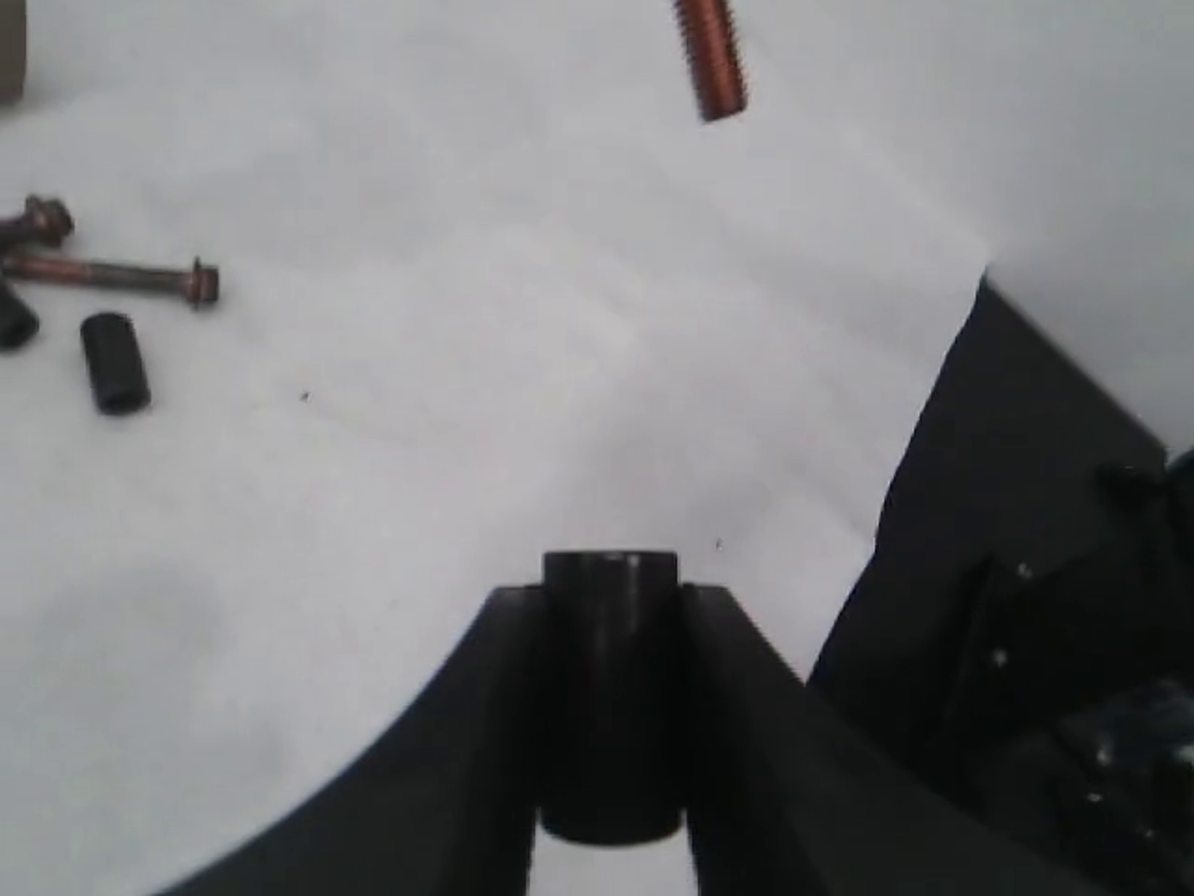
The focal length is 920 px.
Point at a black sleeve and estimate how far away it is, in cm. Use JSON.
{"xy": [610, 749], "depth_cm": 10.5}
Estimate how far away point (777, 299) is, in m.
0.579
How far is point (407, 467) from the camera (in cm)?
39.2
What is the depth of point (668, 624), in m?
0.111
